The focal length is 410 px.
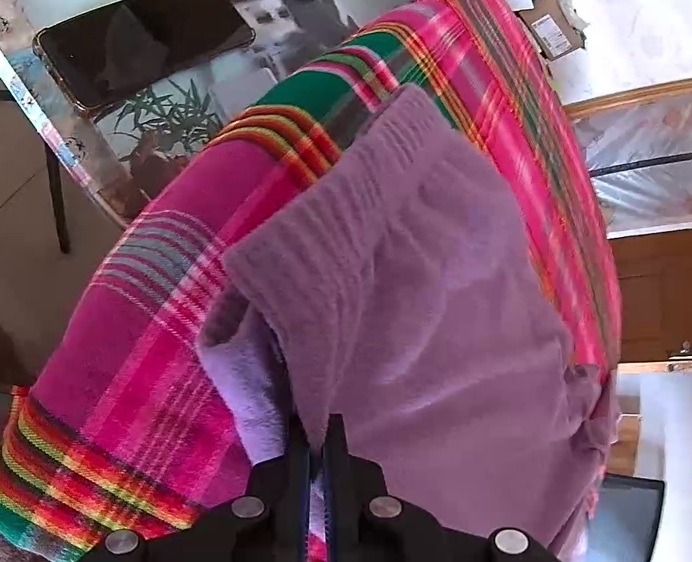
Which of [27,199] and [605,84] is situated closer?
[27,199]

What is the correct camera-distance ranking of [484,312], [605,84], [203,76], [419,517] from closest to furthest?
[419,517] → [484,312] → [203,76] → [605,84]

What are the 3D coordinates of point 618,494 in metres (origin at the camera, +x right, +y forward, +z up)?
(0.966, 1.017, -0.699)

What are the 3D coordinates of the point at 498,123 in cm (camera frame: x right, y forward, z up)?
(13.0, 30.9, 13.5)

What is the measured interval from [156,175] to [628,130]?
1.885 meters

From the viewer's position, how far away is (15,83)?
0.528 feet

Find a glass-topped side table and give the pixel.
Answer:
[10, 74]

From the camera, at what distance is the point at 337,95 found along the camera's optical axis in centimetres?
17.2

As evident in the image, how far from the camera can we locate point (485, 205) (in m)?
0.182

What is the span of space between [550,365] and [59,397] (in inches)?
10.26

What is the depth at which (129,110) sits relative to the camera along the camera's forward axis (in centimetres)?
21.5

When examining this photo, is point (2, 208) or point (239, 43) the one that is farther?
point (2, 208)

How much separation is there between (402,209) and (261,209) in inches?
1.97

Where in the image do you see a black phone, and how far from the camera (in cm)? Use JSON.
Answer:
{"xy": [143, 41], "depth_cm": 21.6}

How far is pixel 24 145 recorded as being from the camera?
576 millimetres

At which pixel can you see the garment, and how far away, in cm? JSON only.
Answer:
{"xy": [427, 306], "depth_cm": 14.5}

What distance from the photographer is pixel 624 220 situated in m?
1.684

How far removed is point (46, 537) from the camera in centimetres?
7.1

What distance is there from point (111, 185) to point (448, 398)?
21.3cm

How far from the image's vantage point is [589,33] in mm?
991
